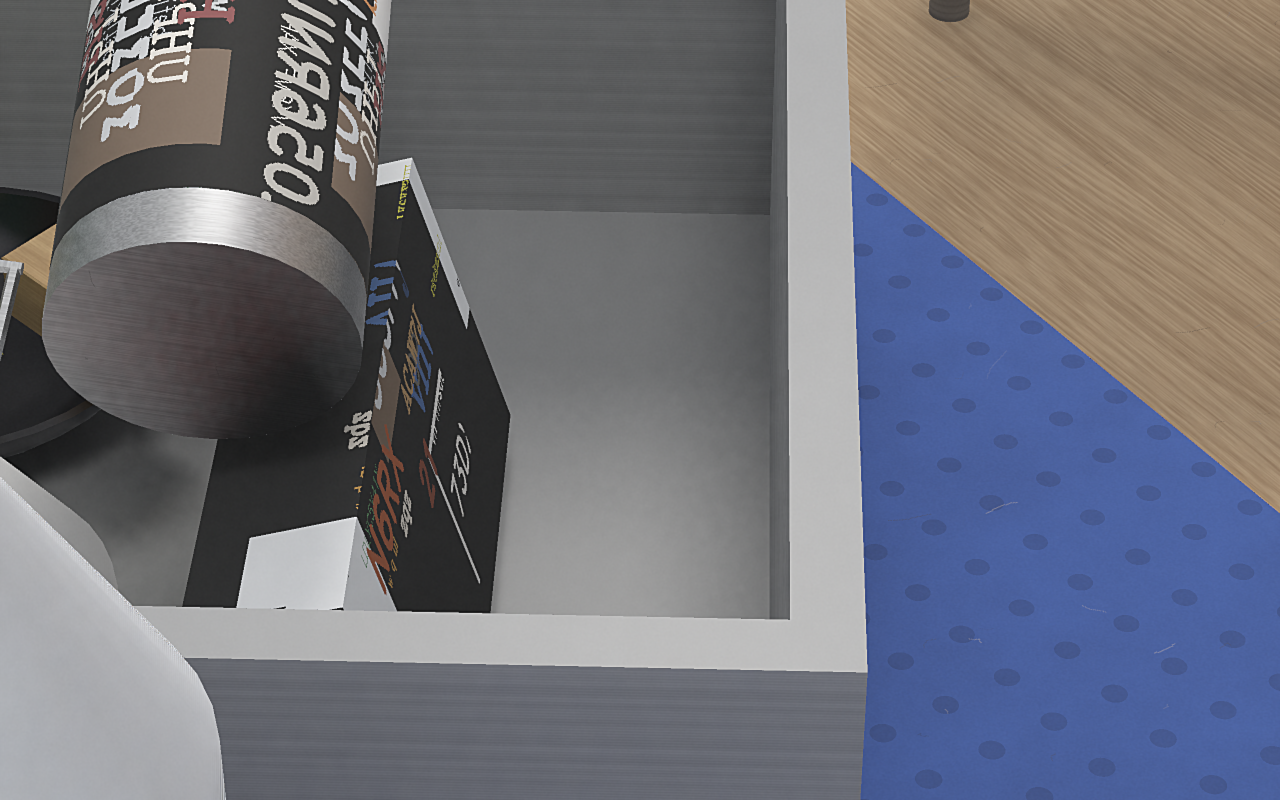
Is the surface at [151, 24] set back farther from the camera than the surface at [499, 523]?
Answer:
No.
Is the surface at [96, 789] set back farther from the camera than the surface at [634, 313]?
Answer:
No.
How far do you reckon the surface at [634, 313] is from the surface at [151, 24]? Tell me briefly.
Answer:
Straight line: 25.2cm.
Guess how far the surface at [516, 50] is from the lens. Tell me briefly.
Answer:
About 97.3cm.
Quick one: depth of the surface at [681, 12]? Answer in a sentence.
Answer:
I'd say 96.3cm.
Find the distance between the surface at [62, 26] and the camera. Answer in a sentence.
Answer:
Its depth is about 97.2cm.
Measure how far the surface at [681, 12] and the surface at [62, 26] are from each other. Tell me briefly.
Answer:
Around 18.0cm, point to point.
